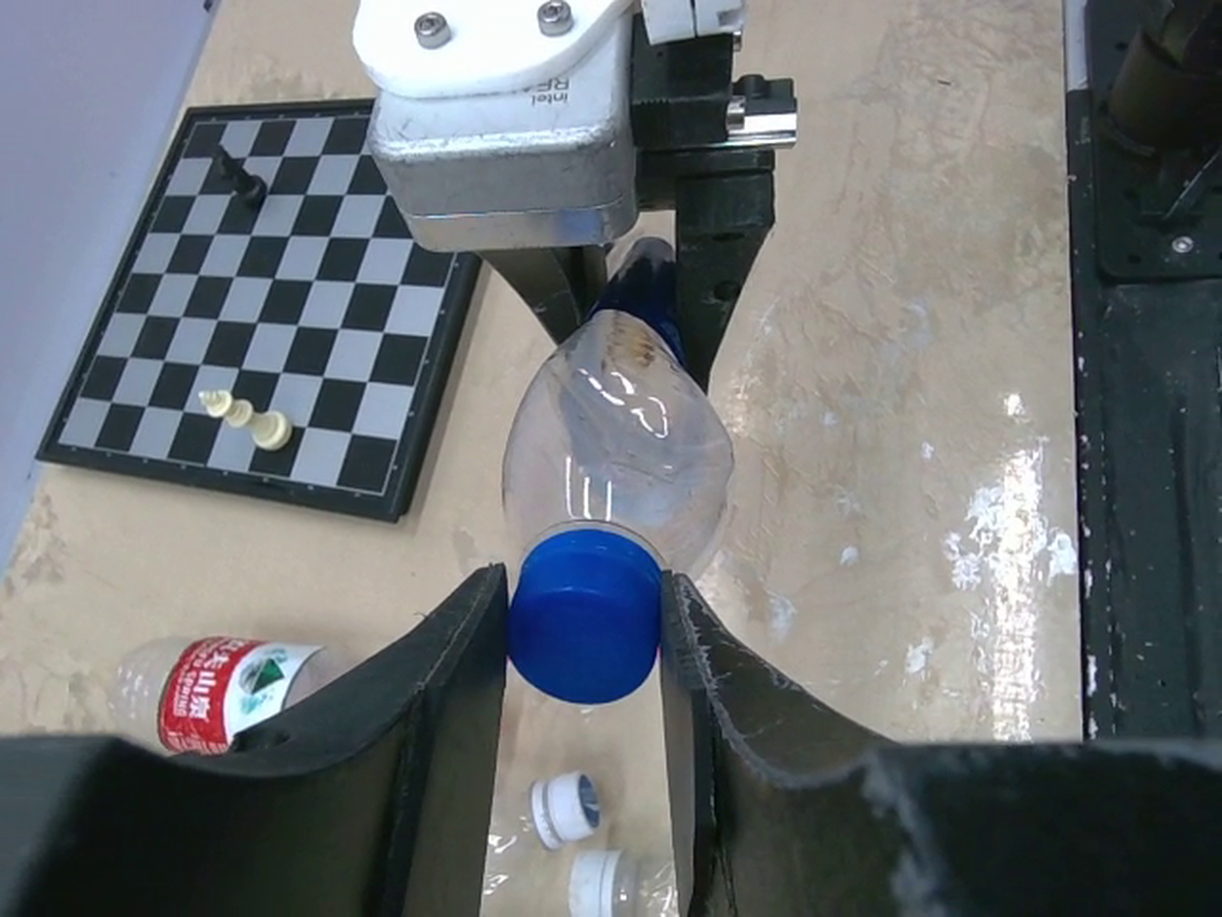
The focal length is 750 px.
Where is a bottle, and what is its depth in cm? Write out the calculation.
Position in the image: (617, 469)
Endpoints: (506, 450), (726, 490)
Size in the image = √((726 - 506)² + (490 - 450)²) = 224 px
Real size ≈ 5.4 cm
Distance from the camera = focal length × real size / size in the image = 750 × 5.4 / 224 = 18.1 cm
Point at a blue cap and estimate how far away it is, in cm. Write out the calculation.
Position in the image: (587, 600)
Endpoints: (584, 530), (584, 702)
Size in the image = 702 - 530 = 172 px
Real size ≈ 3.3 cm
Distance from the camera = focal length × real size / size in the image = 750 × 3.3 / 172 = 14.4 cm
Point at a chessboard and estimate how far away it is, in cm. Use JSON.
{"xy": [298, 304], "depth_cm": 51.5}
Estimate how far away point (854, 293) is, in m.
0.43
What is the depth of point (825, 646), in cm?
37.7
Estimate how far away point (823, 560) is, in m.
0.39
